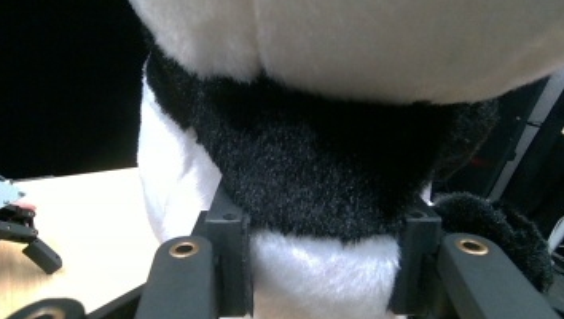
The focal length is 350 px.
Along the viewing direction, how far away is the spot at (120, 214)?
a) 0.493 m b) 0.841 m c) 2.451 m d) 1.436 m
a)
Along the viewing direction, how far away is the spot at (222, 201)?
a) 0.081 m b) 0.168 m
a)
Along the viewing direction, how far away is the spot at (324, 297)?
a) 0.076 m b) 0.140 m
a)
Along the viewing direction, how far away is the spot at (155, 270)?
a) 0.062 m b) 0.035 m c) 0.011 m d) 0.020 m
a)
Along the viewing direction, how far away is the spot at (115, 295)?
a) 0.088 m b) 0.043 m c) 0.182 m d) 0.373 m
d)
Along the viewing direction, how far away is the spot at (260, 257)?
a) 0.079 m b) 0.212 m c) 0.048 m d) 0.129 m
a)
